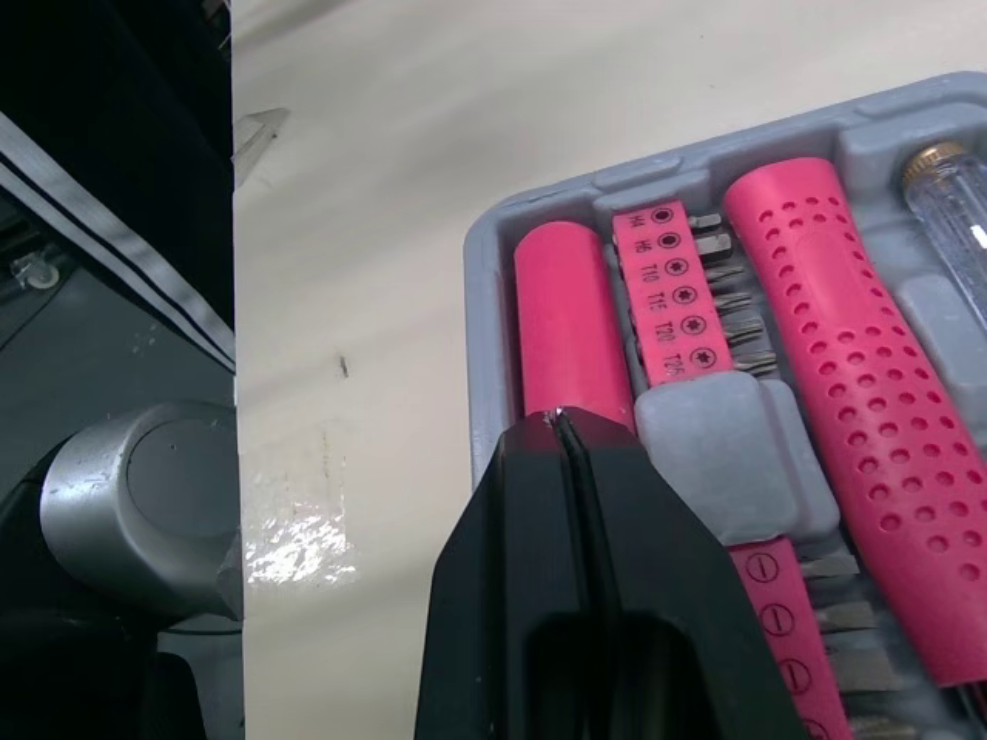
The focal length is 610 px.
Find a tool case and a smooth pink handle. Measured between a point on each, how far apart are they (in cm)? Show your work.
Tool case: at (869, 137), depth: about 13.3 cm
Smooth pink handle: at (902, 461), depth: about 10.0 cm
Difference in the image plane: about 6.9 cm
Depth difference = 13.3 - 10.0 = 3.3 cm
Total distance = sqrt(difference in the image plane^2 + depth difference^2) = sqrt(6.9^2 + 3.3^2) = 7.6 cm
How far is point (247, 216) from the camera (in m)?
0.223
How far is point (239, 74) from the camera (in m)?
0.283
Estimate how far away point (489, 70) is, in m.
0.232
